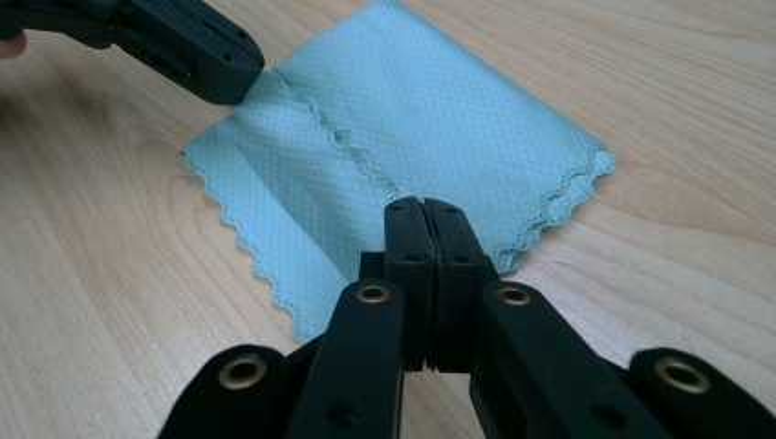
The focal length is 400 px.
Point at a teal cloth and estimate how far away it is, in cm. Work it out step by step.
Location: (383, 119)
Opposite edges: (253, 254), (518, 87)
Span in the image = √((518 − 253)² + (254 − 87)²) = 313 px
Real span ≈ 11.6 cm
Distance from the camera = focal length × real span ÷ span in the image = 400 × 11.6 ÷ 313 = 14.8 cm
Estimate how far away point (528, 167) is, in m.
0.130
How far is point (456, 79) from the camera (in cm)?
15.4
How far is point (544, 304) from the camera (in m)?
0.068
